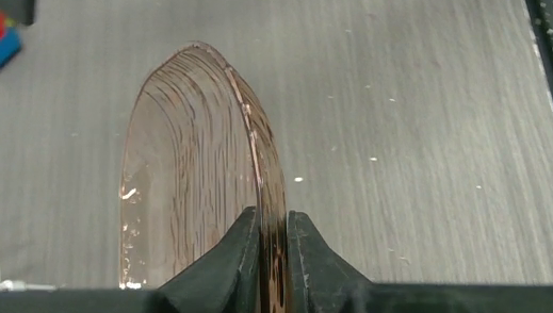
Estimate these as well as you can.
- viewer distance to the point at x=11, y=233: 0.484 meters
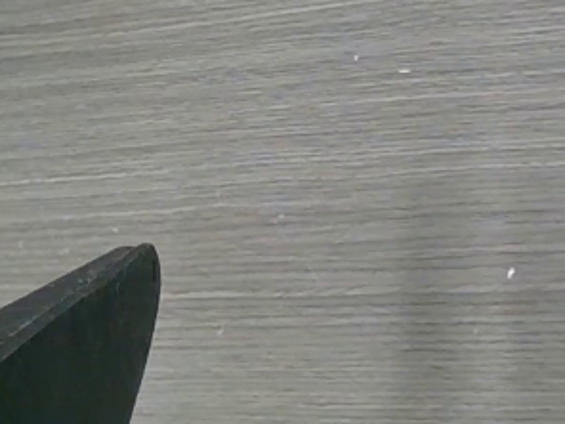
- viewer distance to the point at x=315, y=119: 0.333 meters
